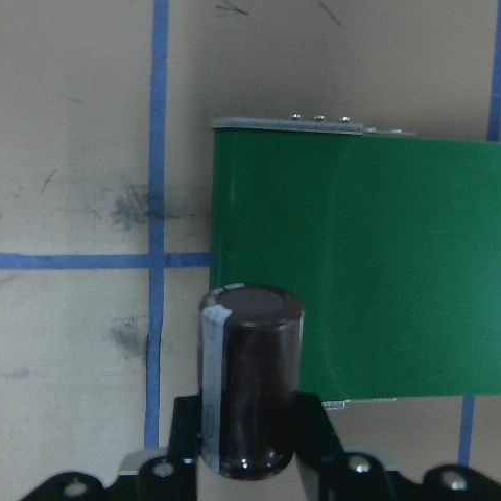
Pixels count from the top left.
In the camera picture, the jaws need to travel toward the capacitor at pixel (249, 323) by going up.
